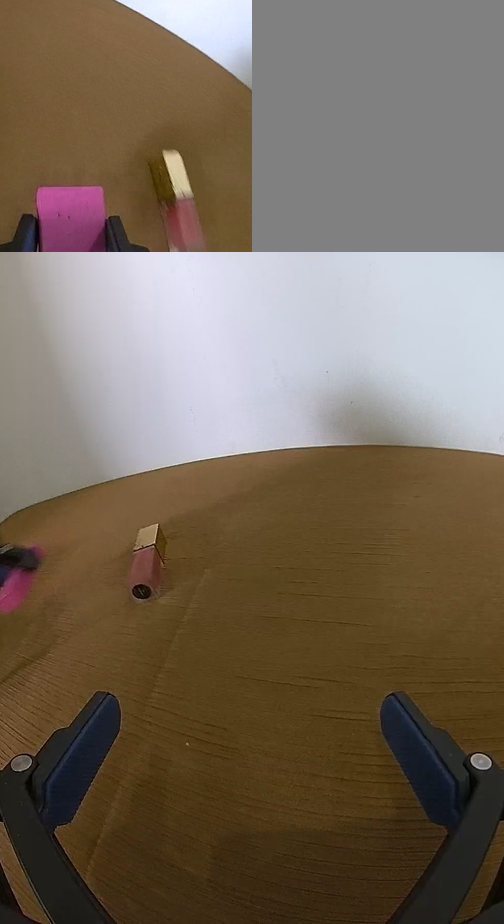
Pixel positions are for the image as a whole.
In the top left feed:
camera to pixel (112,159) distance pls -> About 23.1 cm.
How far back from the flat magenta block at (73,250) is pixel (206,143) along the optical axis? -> About 20.3 cm.
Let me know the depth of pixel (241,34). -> About 36.5 cm.
